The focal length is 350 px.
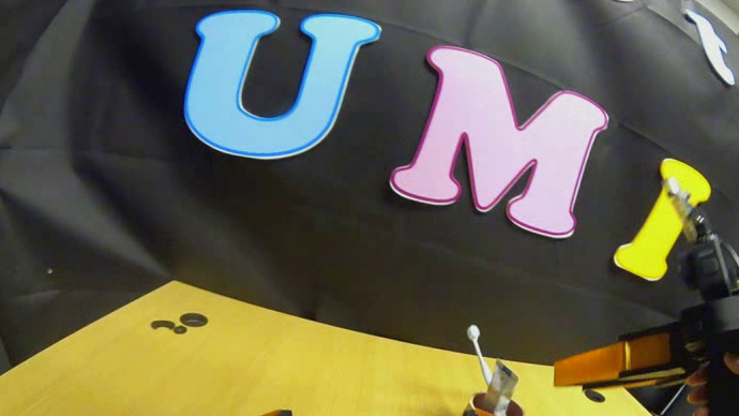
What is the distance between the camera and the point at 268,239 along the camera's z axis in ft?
2.064

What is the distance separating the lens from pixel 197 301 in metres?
0.611

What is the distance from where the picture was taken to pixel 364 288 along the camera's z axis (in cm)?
64.1

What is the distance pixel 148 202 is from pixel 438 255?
1.899 feet

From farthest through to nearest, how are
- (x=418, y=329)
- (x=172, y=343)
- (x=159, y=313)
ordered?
(x=418, y=329) → (x=159, y=313) → (x=172, y=343)

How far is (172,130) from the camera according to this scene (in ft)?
1.824

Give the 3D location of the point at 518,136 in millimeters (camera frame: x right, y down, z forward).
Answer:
(257, -151, 556)

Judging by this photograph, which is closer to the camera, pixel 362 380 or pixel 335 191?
pixel 362 380

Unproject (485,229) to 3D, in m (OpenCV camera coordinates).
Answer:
(0.210, 0.041, 0.596)

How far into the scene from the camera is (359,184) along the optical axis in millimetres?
588

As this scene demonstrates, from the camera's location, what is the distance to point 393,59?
54.1 centimetres

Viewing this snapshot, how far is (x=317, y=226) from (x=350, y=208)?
0.073m

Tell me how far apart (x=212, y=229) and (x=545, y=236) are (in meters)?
0.644

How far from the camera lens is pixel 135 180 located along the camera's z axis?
0.566 meters

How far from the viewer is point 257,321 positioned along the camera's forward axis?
0.608 metres

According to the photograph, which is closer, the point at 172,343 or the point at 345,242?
the point at 172,343

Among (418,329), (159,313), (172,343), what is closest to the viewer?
(172,343)

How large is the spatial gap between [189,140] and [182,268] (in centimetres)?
30.6

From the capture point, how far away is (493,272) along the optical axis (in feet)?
2.015

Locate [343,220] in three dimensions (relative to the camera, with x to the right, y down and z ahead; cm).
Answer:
(-4.6, 2.4, 60.6)

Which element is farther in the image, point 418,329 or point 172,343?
point 418,329

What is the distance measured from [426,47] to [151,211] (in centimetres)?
61.5

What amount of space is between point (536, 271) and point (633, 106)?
1.495 ft
